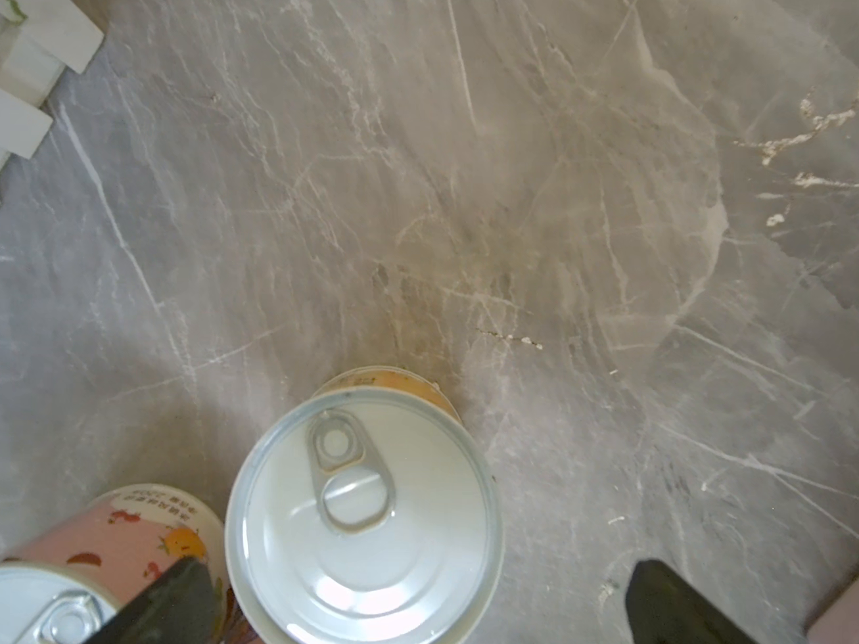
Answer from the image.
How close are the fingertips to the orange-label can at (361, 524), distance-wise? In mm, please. 29 mm
